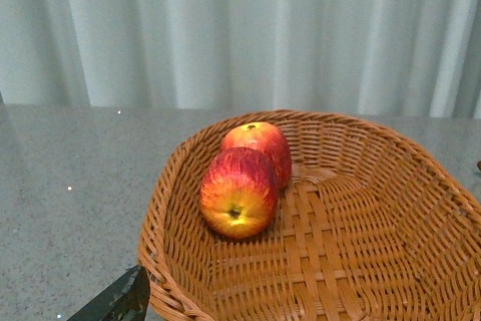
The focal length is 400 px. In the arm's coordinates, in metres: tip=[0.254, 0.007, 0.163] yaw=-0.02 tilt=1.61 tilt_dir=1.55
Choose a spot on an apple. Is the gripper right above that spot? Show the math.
Apple: pixel (239, 184)
Going straight down, the gripper lands: below the image
Gap right in the image ~ -0.034 m
Gap up in the image ~ 0.195 m
Image right, in the arm's axes = (cos(yaw), sin(yaw)) = (cos(-0.02), sin(-0.02)) = (1.000, -0.020)
Image up, in the arm's axes = (-sin(yaw), cos(yaw)) = (0.020, 1.000)
Move = gap right * image right + gap up * image up = -0.034 * (1.000, -0.020) + 0.195 * (0.020, 1.000) = (-0.030, 0.196) m
Goal = tip + move = (0.254, 0.007) + (-0.030, 0.196) = (0.224, 0.203) m
Length of the move = sqrt((-0.030)**2 + 0.196**2) = 0.198 m
Lined up (within 0.02 m)? 0.198 >= 0.02, so no
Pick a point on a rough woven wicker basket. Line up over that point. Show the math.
Rough woven wicker basket: pixel (353, 301)
Going straight down, the gripper lands: below the image
Gap right in the image ~ 0.049 m
Gap up in the image ~ 0.131 m
Image right, in the arm's axes = (cos(yaw), sin(yaw)) = (cos(-0.02), sin(-0.02)) = (1.000, -0.020)
Image up, in the arm's axes = (-sin(yaw), cos(yaw)) = (0.020, 1.000)
Move = gap right * image right + gap up * image up = 0.049 * (1.000, -0.020) + 0.131 * (0.020, 1.000) = (0.052, 0.130) m
Goal = tip + move = (0.254, 0.007) + (0.052, 0.130) = (0.306, 0.137) m
Length of the move = sqrt(0.052**2 + 0.130**2) = 0.140 m
Lined up to begin with (within 0.02 m)? 0.140 >= 0.02, so no
